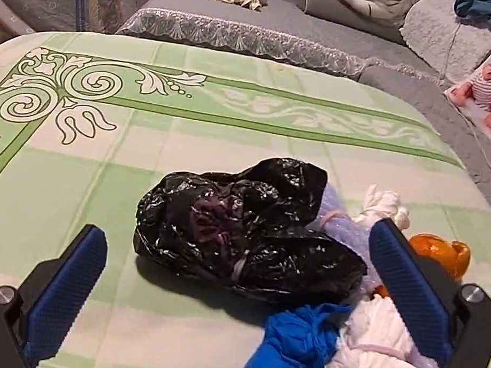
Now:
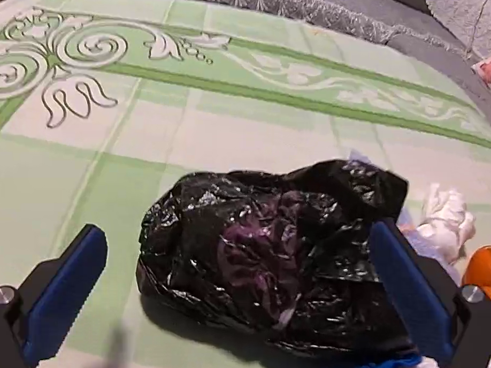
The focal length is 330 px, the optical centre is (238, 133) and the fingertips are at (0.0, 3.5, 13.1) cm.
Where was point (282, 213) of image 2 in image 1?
[233, 192]
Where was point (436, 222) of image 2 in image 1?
[369, 212]
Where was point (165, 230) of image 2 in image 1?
[154, 208]
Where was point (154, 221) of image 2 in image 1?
[147, 203]
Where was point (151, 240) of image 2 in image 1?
[144, 215]
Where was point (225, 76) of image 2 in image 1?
[202, 107]
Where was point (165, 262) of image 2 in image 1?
[154, 231]
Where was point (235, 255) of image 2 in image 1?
[201, 219]
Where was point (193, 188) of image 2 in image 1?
[174, 180]
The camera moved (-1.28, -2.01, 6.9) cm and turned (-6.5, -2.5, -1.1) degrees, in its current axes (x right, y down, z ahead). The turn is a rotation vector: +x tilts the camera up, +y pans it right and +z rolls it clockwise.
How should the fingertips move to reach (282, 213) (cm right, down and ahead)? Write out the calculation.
Same point in image 1: (233, 192)
Lens distortion: small
Corrected for the turn = (233, 192) rotated by (6.5, 2.5, 1.1) degrees = (247, 154)
Shift in y = 154 − 213 = -59 px
Pixels from centre = 154 − 133 = 21 px
Depth = (focal length × move down − pixels from centre × move ahead) / shift = (330 × (-2.01) − 21 × 6.9) / (-59) = (-663.3 − 144.9) / (-59) = -808.2 / (-59) = 13.7 cm
Right of the camera = (x − centre x) × depth / focal length = (282 − 238) × 13.7 / 330 = 1.8 cm
Down from the camera = (y − centre y) × depth / focal length = (213 − 133) × 13.7 / 330 = 3.3 cm
Offset = (right, down, depth) − fingertips = (1.8, 3.3, 13.7) − (0.0, 3.5, 13.1) = (1.8, -0.2, 0.6) cm
Would the fingertips close on that exact spot? maybe
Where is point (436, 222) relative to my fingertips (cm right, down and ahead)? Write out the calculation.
Same point in image 1: (369, 212)
Lens distortion: too large to triangulate
Depth by eye ≈ 18.5 cm
Right of the camera ≈ 13.2 cm
Down from the camera ≈ 5.9 cm
Offset = (right, down, depth) − fingertips = (13.2, 5.9, 18.5) − (0.0, 3.5, 13.1) = (13.2, 2.4, 5.4) cm
Would the fingertips close on that exact spot? no
